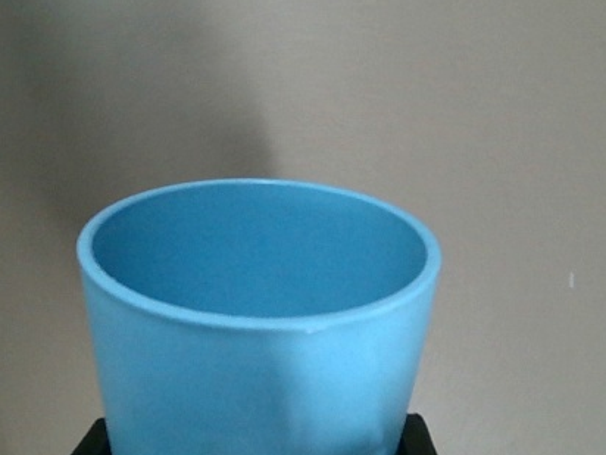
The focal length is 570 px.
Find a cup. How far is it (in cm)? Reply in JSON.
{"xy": [289, 432], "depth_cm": 11.2}
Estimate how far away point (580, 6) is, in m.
0.260
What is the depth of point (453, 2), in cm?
25.8
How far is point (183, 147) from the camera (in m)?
0.249
